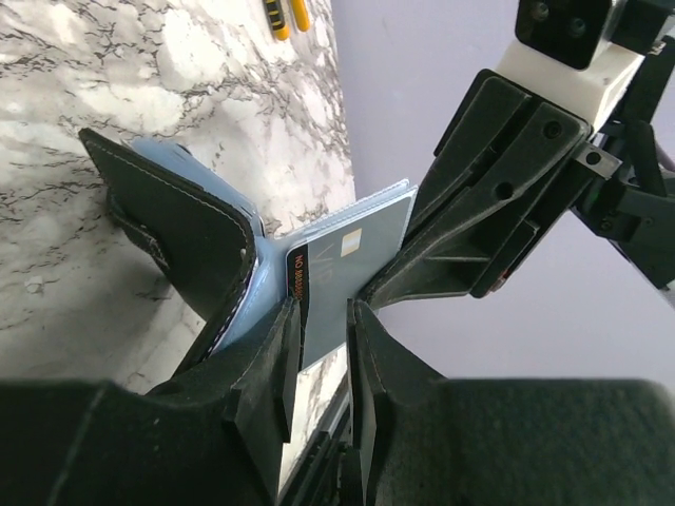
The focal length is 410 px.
The picture puts point (475, 96) at a depth of 20.4 cm.
How much farther point (457, 52) is than point (657, 244) from the camera: 34.8 cm.
The camera is separated from point (362, 138) by 65.3 cm.
The distance from the camera to point (478, 405) comes out to 3.2 cm.
Going straight from point (362, 138) to point (475, 96) covers 46.4 cm.
Going straight from point (143, 127) to point (478, 405) covers 23.3 cm.
In this image, the depth of point (143, 127) is roughly 21.8 cm.
